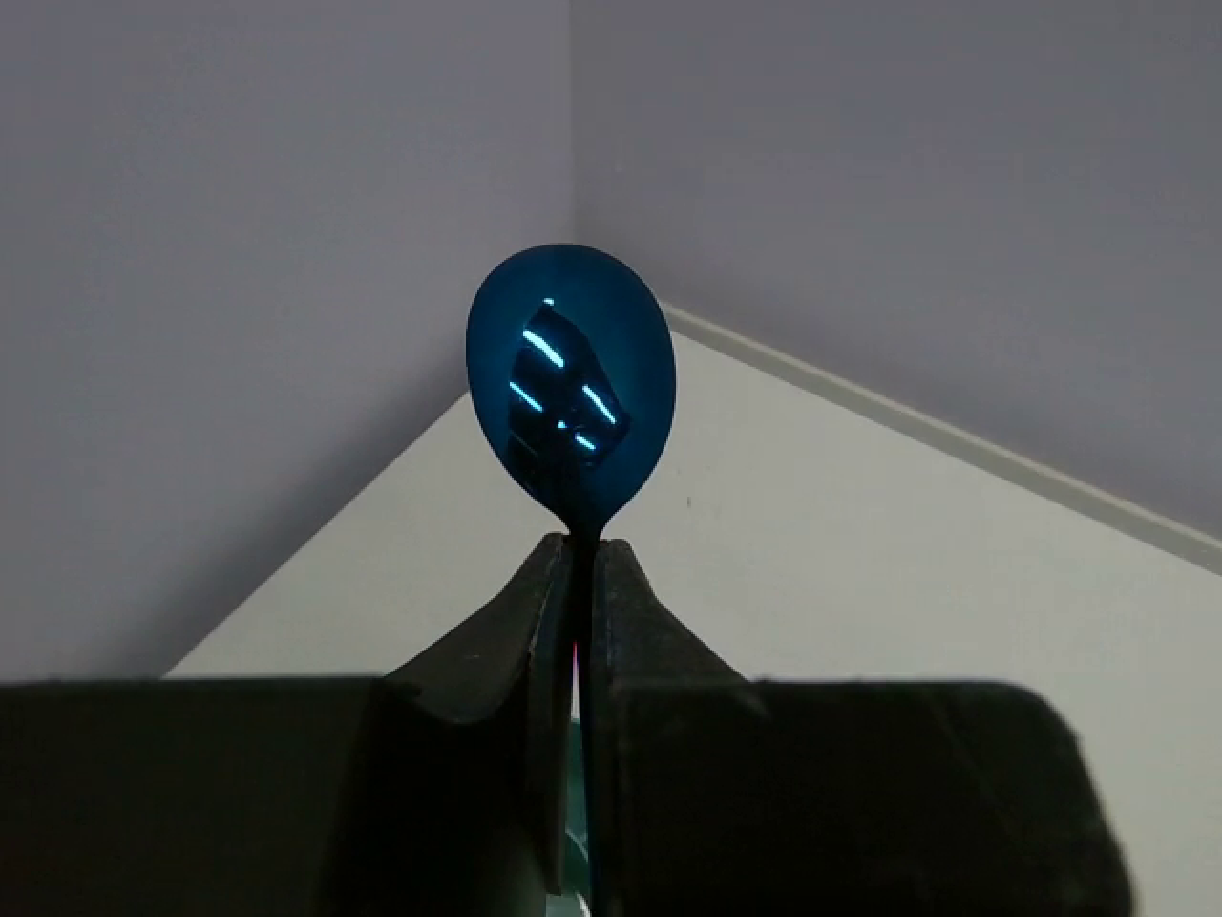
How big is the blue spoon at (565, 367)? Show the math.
Actual span: about 4.3 cm
Endpoints: (480, 290), (660, 455)
Apparent span = sqrt((660 - 480)^2 + (455 - 290)^2) = 244 px
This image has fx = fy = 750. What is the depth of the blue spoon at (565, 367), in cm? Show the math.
Depth = focal length * actual span / apparent span = 750 * 4.3 / 244 = 13.2 cm
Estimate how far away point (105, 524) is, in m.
0.371
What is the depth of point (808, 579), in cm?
44.7
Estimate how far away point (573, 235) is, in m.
0.629
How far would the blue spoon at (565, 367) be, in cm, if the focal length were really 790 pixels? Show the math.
Depth = focal length * actual span / apparent span = 790 * 4.3 / 244 = 13.9 cm
